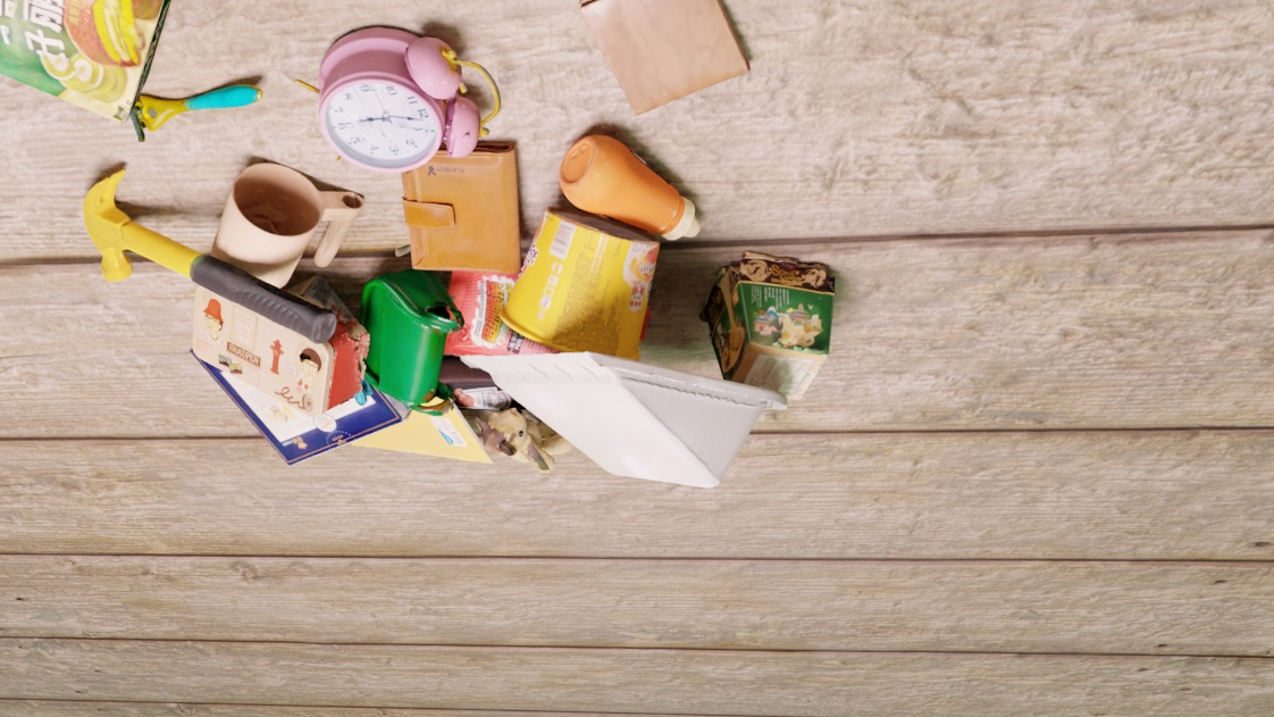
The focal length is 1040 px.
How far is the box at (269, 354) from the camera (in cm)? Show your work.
Opposite edges: (191, 343), (368, 343)
Actual span ≈ 17.5 cm
Apparent span = 368 - 191 = 177 px
Depth = focal length × actual span / apparent span = 1040 × 17.5 / 177 = 102.8 cm
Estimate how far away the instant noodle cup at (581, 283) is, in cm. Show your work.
Opposite edges: (584, 212), (557, 351)
Actual span ≈ 13.0 cm
Apparent span = √((584 - 557)² + (351 - 212)²) = 142 px
Depth = focal length × actual span / apparent span = 1040 × 13.0 / 142 = 95.2 cm
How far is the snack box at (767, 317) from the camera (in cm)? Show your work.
Opposite edges: (788, 257), (788, 400)
Actual span ≈ 14.2 cm
Apparent span = 400 - 257 = 143 px
Depth = focal length × actual span / apparent span = 1040 × 14.2 / 143 = 103.3 cm
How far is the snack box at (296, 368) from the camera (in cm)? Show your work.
Opposite edges: (199, 287), (294, 463)
Actual span ≈ 21.8 cm
Apparent span = √((294 - 199)² + (463 - 287)²) = 200 px
Depth = focal length × actual span / apparent span = 1040 × 21.8 / 200 = 113.4 cm
